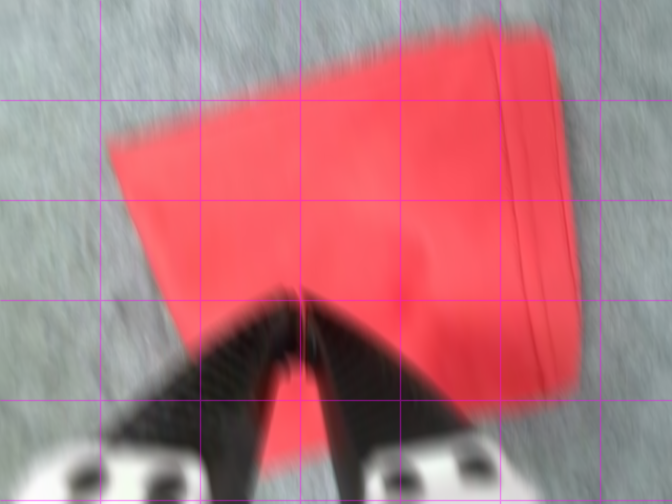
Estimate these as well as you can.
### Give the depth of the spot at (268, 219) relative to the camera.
Estimated at 190 mm.

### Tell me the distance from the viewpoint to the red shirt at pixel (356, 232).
Depth: 190 mm.

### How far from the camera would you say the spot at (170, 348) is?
Roughly 217 mm.

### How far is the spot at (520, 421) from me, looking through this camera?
Roughly 217 mm.

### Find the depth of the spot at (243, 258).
About 193 mm.

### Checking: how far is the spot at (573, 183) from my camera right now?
202 mm, roughly.

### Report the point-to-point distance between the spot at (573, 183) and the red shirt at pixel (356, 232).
I get 95 mm.

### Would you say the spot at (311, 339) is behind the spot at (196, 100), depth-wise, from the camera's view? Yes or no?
no

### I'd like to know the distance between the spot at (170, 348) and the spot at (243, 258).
Just about 60 mm.

